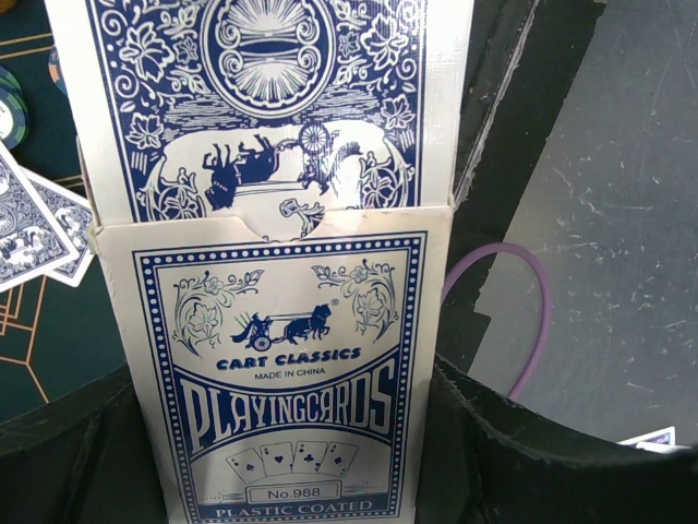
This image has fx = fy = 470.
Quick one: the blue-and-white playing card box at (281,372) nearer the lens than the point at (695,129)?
Yep.

